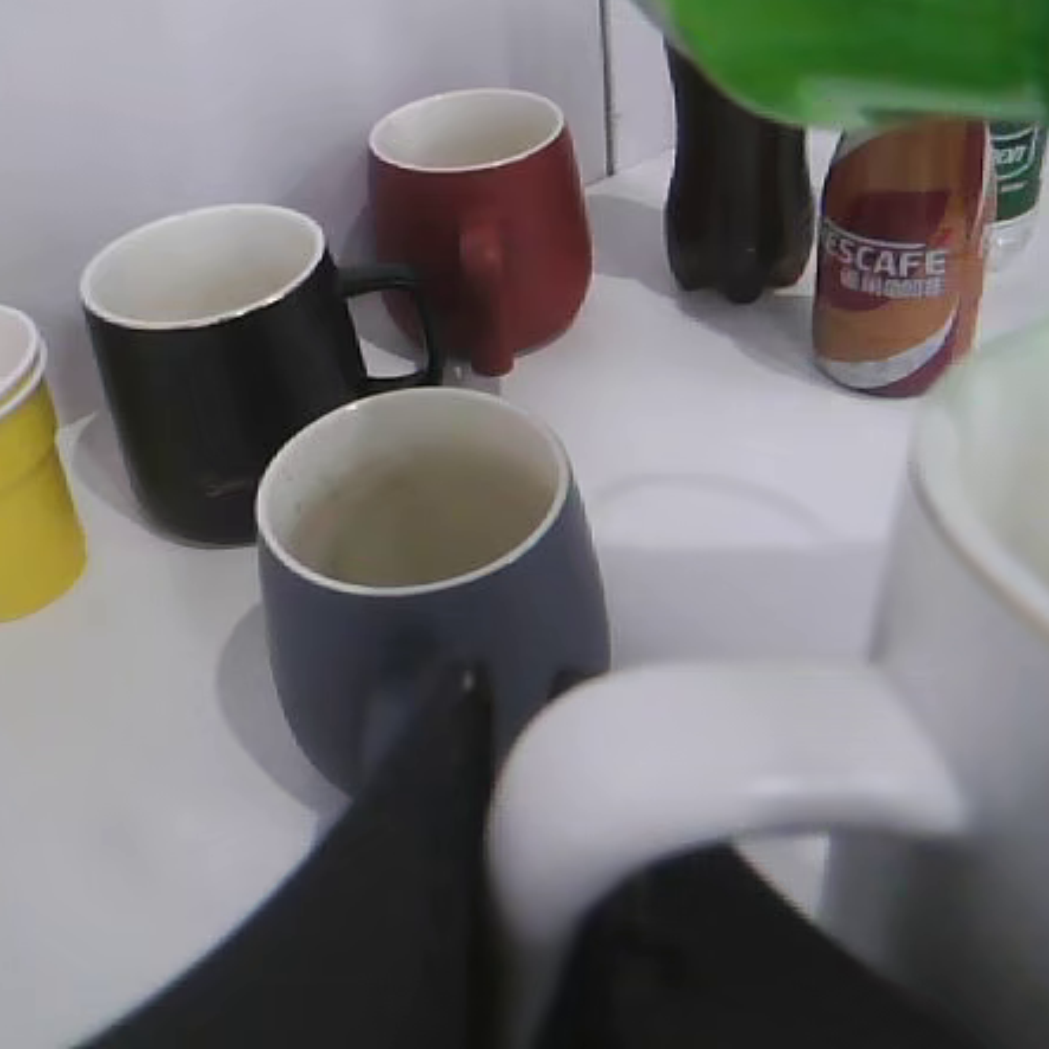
> Direction check: does moving the bottle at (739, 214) to the handle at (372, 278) mean going left or right in the image?
left
> one word, left or right: which side of the red mug is the bottle on in the picture?
right
> Is the width of the red mug small enough for fingers that open to 16 cm?
yes
